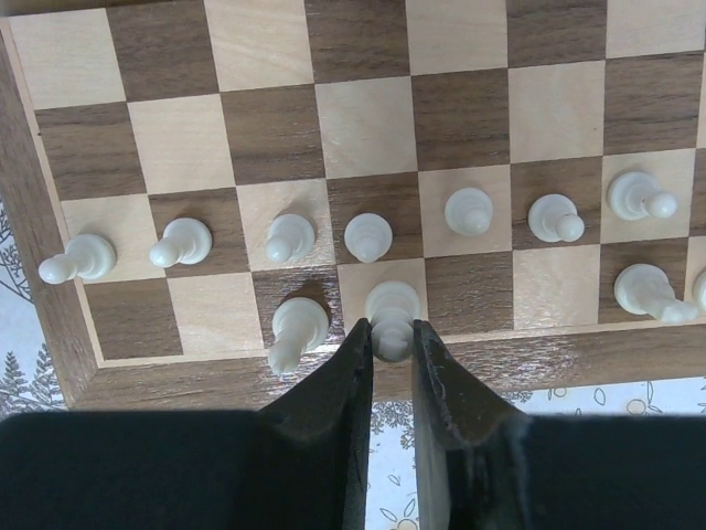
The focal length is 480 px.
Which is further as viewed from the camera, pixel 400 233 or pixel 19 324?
pixel 19 324

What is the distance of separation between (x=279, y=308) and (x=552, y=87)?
11.6 cm

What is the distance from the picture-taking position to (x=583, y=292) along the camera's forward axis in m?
0.162

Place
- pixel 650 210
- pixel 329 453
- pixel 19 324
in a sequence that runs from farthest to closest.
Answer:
pixel 19 324
pixel 650 210
pixel 329 453

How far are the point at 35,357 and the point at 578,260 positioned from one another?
22.8 cm

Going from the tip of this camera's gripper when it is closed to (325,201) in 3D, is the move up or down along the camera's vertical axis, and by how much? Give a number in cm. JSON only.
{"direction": "up", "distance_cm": 4.1}

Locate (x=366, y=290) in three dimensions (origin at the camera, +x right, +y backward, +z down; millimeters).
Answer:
(5, -170, 9)

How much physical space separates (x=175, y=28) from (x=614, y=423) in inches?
6.50

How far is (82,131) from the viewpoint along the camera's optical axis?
0.165 metres

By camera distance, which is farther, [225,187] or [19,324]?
[19,324]

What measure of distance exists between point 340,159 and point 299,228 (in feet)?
0.086

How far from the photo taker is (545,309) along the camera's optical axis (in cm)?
16.6

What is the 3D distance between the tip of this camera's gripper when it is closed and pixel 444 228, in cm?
3.9

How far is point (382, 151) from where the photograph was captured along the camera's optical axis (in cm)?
15.7

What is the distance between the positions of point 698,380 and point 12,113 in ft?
0.920

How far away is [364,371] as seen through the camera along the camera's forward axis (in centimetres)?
10.0

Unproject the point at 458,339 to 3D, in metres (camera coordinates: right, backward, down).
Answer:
(0.039, -0.172, 0.027)

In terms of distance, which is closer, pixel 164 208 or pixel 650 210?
pixel 650 210

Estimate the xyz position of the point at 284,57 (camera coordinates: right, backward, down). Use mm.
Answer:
(-21, -152, -65)

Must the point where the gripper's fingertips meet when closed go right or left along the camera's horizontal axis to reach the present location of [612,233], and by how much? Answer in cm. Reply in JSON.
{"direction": "right", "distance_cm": 7.6}

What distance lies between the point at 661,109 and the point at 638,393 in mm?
121

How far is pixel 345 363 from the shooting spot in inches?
4.03

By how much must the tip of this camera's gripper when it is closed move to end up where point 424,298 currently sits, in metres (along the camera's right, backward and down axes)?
(0.012, -0.020, -0.008)

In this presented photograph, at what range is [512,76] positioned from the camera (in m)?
0.146

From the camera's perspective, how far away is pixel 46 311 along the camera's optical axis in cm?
18.4

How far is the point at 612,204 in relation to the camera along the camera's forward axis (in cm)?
15.0

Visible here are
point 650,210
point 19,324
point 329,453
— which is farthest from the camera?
point 19,324
